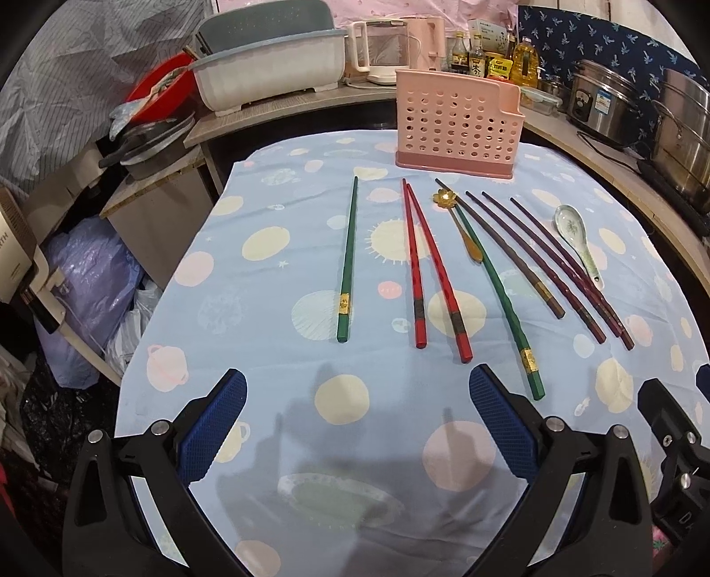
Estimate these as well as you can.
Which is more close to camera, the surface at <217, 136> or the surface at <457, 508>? the surface at <457, 508>
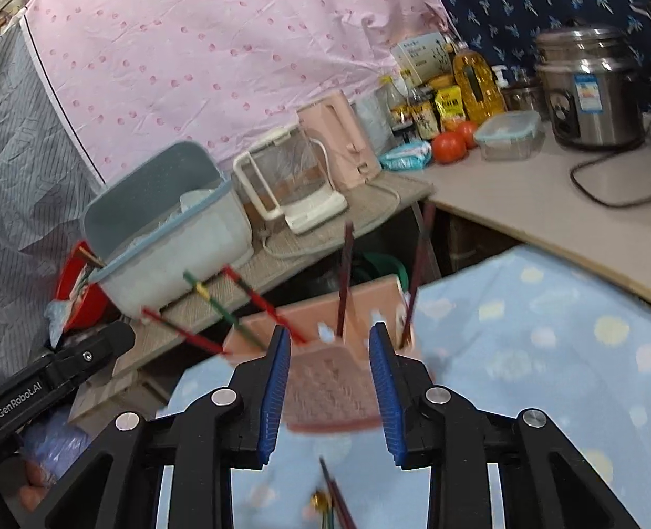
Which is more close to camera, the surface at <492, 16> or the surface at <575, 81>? the surface at <575, 81>
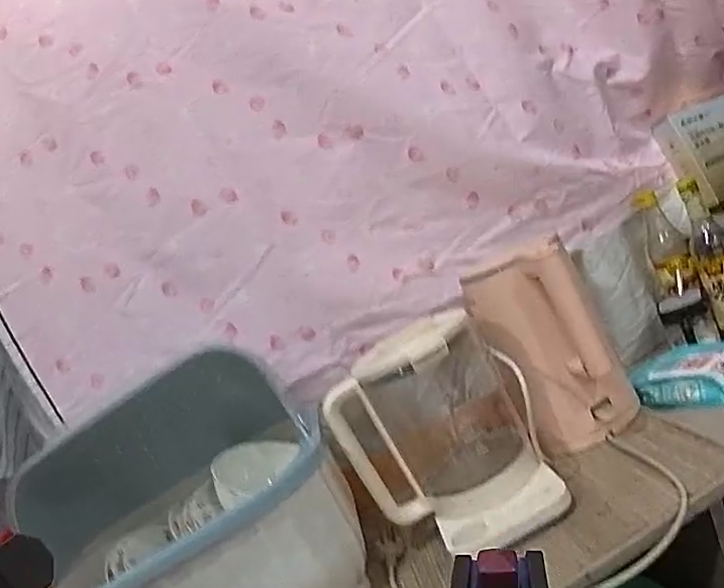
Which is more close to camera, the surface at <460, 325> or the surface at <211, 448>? the surface at <460, 325>
